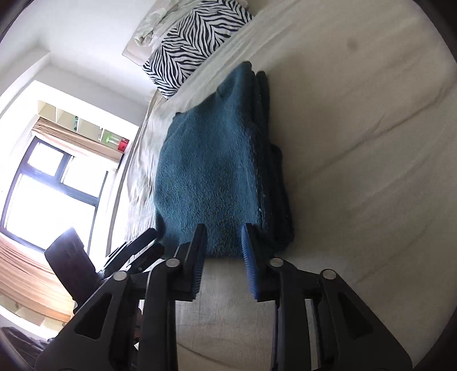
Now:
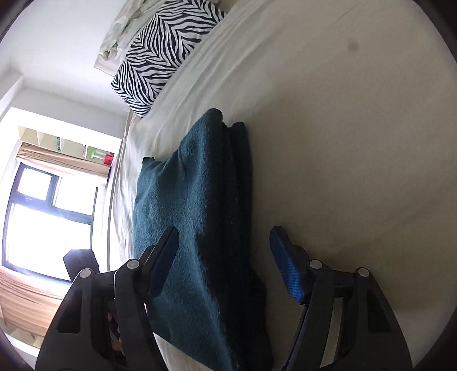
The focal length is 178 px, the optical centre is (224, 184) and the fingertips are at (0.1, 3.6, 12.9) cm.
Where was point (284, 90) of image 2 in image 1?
[293, 55]
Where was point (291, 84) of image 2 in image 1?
[298, 52]
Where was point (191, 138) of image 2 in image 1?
[227, 77]
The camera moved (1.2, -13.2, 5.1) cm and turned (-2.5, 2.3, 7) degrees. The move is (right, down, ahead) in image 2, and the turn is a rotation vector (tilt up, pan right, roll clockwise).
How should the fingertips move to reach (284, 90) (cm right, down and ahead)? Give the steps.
Same point in image 1: (293, 55)
Lens distortion: too large to triangulate
Depth by eye ~ 16.4 cm
Right of the camera ~ 6.5 cm
Down from the camera ~ -10.1 cm
From the fingertips = (right, down, depth) - fingertips = (6.5, -10.1, 16.4) - (0.1, 3.6, 12.9) = (6.4, -13.7, 3.5) cm
Is that point where the fingertips would close? no
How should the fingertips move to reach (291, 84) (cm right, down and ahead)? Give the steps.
Same point in image 1: (298, 52)
Lens distortion: too large to triangulate
Depth by eye ~ 15.8 cm
Right of the camera ~ 7.2 cm
Down from the camera ~ -10.8 cm
From the fingertips = (right, down, depth) - fingertips = (7.2, -10.8, 15.8) - (0.1, 3.6, 12.9) = (7.1, -14.4, 2.9) cm
Is that point where the fingertips would close? no
